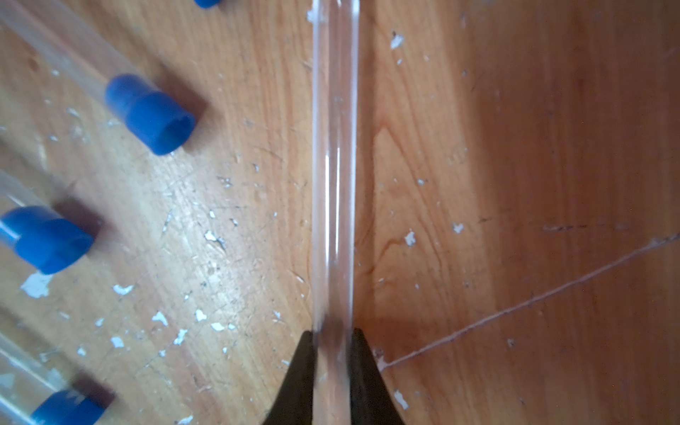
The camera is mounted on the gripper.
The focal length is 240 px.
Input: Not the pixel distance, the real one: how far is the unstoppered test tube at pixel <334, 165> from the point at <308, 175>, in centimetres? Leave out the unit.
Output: 1.1
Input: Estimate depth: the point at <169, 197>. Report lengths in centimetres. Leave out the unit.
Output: 9.1
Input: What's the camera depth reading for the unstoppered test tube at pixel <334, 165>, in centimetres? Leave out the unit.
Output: 8.6
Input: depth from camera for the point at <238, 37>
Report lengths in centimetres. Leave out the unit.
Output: 8.0
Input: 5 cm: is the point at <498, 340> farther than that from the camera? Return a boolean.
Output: true
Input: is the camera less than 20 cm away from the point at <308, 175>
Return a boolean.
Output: true
